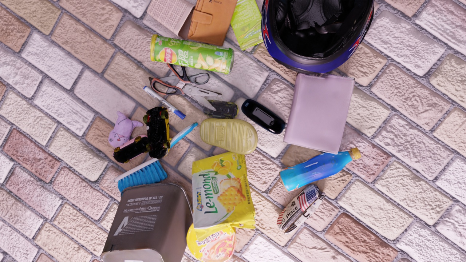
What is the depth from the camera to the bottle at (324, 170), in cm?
90.4
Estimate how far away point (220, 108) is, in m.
0.926
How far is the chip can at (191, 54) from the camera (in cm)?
89.7
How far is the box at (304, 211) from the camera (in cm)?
92.8
